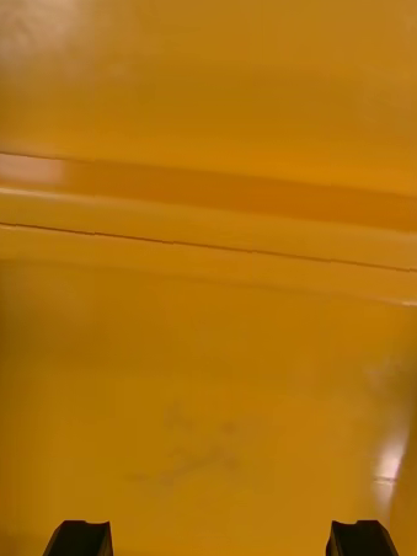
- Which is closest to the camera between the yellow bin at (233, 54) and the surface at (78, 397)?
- the yellow bin at (233, 54)
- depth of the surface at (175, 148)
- 245 mm
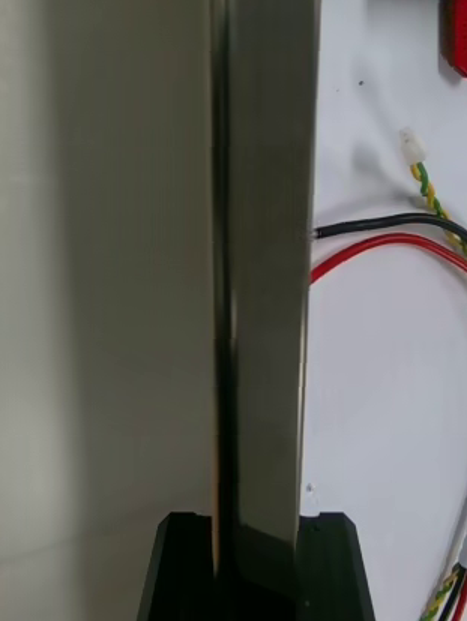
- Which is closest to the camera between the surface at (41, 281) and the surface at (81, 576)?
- the surface at (41, 281)
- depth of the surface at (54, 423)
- 115 mm
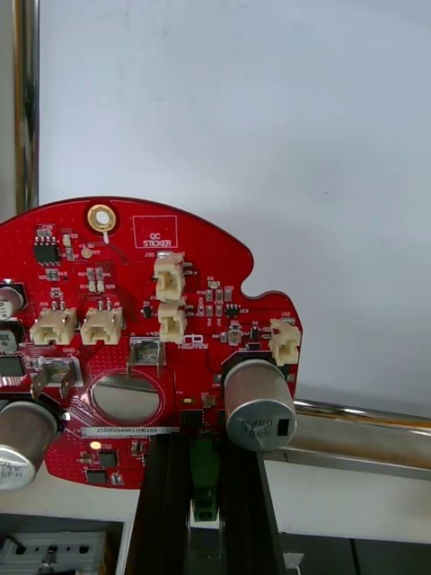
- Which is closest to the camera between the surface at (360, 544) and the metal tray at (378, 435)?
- the metal tray at (378, 435)
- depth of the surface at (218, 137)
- 144 mm
